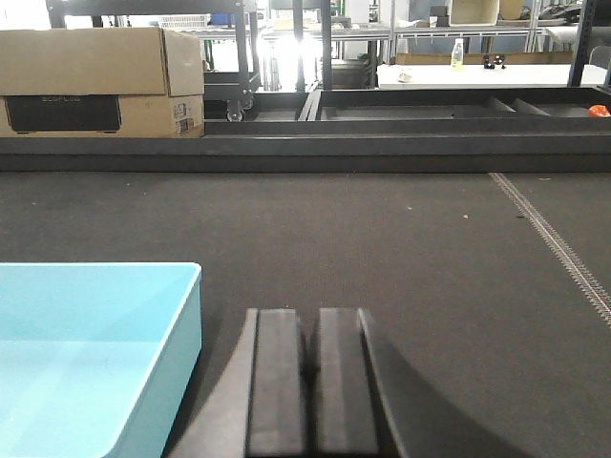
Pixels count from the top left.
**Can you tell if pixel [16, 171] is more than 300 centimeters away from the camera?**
no

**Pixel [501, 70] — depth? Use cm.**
217.9 centimeters

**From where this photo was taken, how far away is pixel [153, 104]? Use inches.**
38.6 inches

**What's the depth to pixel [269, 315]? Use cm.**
10.6 centimeters

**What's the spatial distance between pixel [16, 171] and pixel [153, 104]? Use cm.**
34.9 centimeters

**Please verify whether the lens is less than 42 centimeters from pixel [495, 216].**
no

